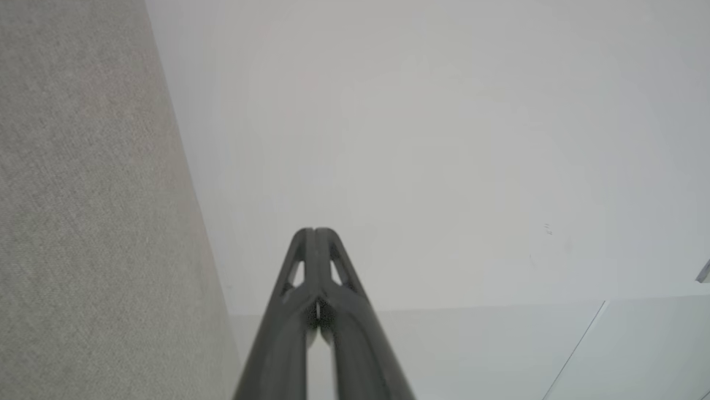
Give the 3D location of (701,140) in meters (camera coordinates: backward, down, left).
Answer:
(-0.560, -0.089, -0.515)

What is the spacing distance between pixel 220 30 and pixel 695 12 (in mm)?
607

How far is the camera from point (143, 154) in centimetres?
25.7

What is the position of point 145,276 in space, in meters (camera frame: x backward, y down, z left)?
(-0.259, 0.059, 0.159)

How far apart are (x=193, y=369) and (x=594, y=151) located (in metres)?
0.616

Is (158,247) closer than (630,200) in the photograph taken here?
Yes

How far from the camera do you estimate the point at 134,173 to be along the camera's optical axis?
24.4cm

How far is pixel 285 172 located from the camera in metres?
0.577

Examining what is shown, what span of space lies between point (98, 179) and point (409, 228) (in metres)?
0.510

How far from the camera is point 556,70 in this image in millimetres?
493

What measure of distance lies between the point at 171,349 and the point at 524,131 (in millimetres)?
527

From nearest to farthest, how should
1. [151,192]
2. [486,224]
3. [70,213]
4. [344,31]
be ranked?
[70,213] < [151,192] < [344,31] < [486,224]

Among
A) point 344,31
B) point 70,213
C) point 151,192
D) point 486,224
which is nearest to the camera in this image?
point 70,213

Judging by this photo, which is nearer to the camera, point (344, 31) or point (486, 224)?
point (344, 31)

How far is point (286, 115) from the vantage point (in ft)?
1.728

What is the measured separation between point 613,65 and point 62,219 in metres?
0.620

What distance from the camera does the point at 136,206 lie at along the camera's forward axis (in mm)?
248

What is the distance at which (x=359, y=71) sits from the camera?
1.631 ft

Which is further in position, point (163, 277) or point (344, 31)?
point (344, 31)

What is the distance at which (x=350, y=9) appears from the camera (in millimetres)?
453

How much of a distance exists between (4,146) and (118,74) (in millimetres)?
106

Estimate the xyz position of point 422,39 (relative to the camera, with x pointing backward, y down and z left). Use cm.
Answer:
(-47.1, -21.1, -8.8)

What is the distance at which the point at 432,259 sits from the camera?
682 mm
